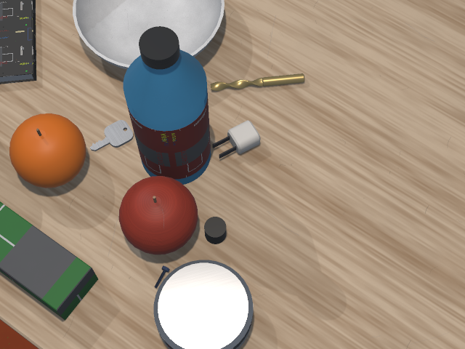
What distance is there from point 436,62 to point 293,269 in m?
0.27

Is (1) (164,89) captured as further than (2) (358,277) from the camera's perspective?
No

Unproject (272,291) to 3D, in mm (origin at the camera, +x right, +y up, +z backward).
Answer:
(36, -105, -678)

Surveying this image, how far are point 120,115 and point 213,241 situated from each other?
0.17m

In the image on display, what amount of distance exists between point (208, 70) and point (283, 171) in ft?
0.45

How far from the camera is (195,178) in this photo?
2.361ft

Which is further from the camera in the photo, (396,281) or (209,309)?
(396,281)

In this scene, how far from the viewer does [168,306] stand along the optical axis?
2.088ft

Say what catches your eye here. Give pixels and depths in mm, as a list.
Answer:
- bottle (168, 107): 593 mm

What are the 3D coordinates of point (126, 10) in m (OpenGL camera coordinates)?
(-0.112, 0.174, -0.798)

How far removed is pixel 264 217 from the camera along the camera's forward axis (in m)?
0.71

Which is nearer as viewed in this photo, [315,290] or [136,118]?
[136,118]

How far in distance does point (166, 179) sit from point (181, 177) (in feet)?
0.14

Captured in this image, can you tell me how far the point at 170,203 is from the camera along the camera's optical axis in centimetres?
64.4

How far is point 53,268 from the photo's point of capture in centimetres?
64.8

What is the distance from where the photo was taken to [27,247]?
65.6cm

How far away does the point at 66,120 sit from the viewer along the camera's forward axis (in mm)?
691

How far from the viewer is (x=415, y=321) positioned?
2.188 feet
